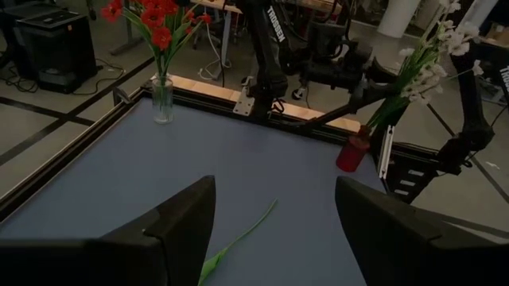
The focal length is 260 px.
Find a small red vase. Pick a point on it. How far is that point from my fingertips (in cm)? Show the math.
Where the fingertips would meet: at (279, 190), depth ~ 11.0 cm
Small red vase: at (354, 150), depth ~ 65.6 cm
Ahead = object depth - fingertip depth = 65.6 - 11.0 = 54.6 cm
Right of the fingertips ~ 24.0 cm
Down from the fingertips ~ -0.6 cm
Total distance = sqrt(ahead**2 + right**2 + down**2) = sqrt(54.6**2 + 24.0**2 + (-0.6)**2) = 59.6 cm
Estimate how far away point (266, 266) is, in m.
0.442
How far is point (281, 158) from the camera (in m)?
0.682
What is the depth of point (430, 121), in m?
3.025
